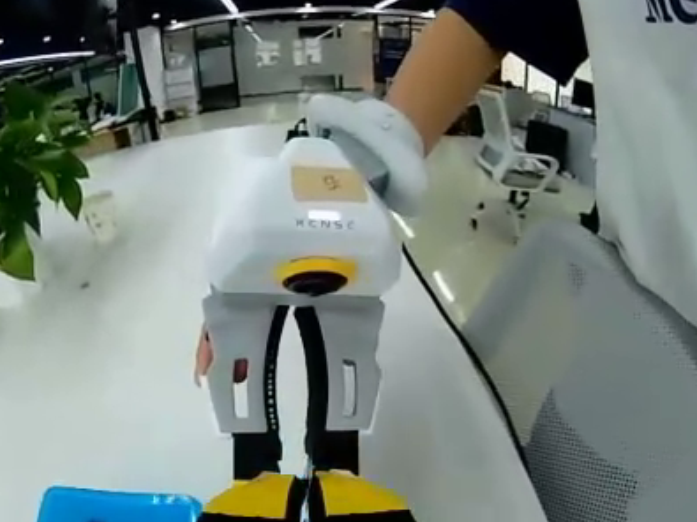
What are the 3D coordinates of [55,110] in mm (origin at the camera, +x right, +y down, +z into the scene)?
(-396, -232, 372)

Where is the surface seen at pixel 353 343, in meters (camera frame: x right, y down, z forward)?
(0.003, 0.038, 0.173)

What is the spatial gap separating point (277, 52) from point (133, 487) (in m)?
6.364

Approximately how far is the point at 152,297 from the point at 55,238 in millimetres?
423

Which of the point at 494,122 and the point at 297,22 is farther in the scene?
the point at 297,22

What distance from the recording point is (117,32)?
4.253 feet

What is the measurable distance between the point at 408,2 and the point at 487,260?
522.4 centimetres

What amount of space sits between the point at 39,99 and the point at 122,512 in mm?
530

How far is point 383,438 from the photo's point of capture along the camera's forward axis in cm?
27.7

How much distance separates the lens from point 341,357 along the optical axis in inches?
6.66

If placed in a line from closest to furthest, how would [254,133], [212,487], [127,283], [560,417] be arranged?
[212,487] < [560,417] < [127,283] < [254,133]

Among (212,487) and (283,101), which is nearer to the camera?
(212,487)

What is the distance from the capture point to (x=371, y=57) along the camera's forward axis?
5663 millimetres

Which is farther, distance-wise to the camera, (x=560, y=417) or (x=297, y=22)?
(x=297, y=22)

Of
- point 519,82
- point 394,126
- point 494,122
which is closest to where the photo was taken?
point 394,126

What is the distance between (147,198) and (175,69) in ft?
19.089

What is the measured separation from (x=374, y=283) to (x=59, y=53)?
6.199 meters

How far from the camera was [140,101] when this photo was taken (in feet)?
4.593

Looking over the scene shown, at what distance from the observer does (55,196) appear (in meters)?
0.384

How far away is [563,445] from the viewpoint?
0.876ft

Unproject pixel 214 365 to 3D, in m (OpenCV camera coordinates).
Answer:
(-0.060, 0.047, 0.154)

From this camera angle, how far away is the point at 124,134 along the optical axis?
220.4cm

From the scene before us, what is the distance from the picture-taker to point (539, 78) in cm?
430.0
